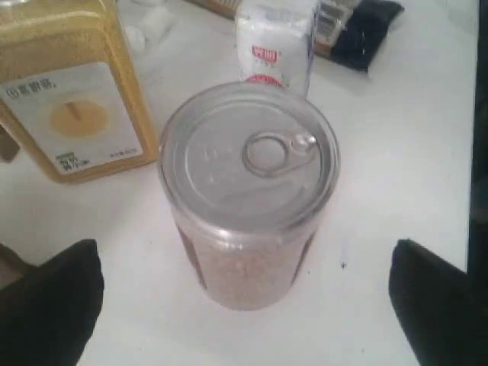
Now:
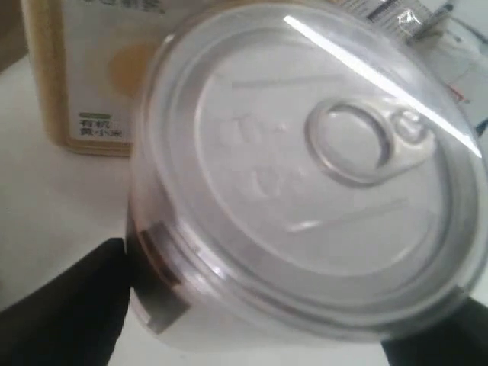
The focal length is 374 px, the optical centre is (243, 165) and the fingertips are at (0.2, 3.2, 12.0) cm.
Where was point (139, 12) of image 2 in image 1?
[44, 91]
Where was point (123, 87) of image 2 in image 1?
[70, 133]
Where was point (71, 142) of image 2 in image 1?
[63, 178]
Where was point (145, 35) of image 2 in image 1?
[57, 100]
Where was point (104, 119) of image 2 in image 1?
[71, 155]
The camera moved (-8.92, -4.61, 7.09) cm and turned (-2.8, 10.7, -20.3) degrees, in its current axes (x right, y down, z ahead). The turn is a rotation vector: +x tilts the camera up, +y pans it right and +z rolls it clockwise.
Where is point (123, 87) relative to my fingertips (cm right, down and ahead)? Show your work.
Match in image 1: (70, 133)
Lens distortion: small
With the camera's turn undone = (70, 133) rotated by (2.8, -10.7, 20.3) degrees = (4, 32)
Disparity in x = 4 − 123 = -119 px
Pixels from centre = 4 − 243 = -239 px
Depth = (focal length × move right − pixels from centre × move ahead) ÷ disparity = (374 × (-8.92) − (-239) × 7.09) ÷ (-119) = (-3336.08 − (-1694.51)) ÷ (-119) = -1641.57 ÷ (-119) = 13.8 cm
Right of the camera = (x − centre x) × depth ÷ focal length = (123 − 243) × 13.8 ÷ 374 = -4.4 cm
Down from the camera = (y − centre y) × depth ÷ focal length = (87 − 165) × 13.8 ÷ 374 = -2.9 cm
From the fingertips = (right, down, depth) − fingertips = (-4.4, -2.9, 13.8) − (0.2, 3.2, 12.0) = (-4.6, -6.1, 1.8) cm
Is that point where the fingertips would close? no
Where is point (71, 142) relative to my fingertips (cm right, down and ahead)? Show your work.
Match in image 1: (63, 178)
Lens distortion: small
With the camera's turn undone = (63, 178) rotated by (2.8, -10.7, 20.3) degrees = (-21, 76)
Disparity in x = -21 − 71 = -92 px
Pixels from centre = -21 − 243 = -264 px
Depth = (focal length × move right − pixels from centre × move ahead) ÷ disparity = (374 × (-8.92) − (-264) × 7.09) ÷ (-92) = (-3336.08 − (-1871.76)) ÷ (-92) = -1464.32 ÷ (-92) = 15.9 cm
Right of the camera = (x − centre x) × depth ÷ focal length = (71 − 243) × 15.9 ÷ 374 = -7.3 cm
Down from the camera = (y − centre y) × depth ÷ focal length = (142 − 165) × 15.9 ÷ 374 = -1.0 cm
From the fingertips = (right, down, depth) − fingertips = (-7.3, -1.0, 15.9) − (0.2, 3.2, 12.0) = (-7.5, -4.2, 3.9) cm
Is that point where the fingertips would close? no
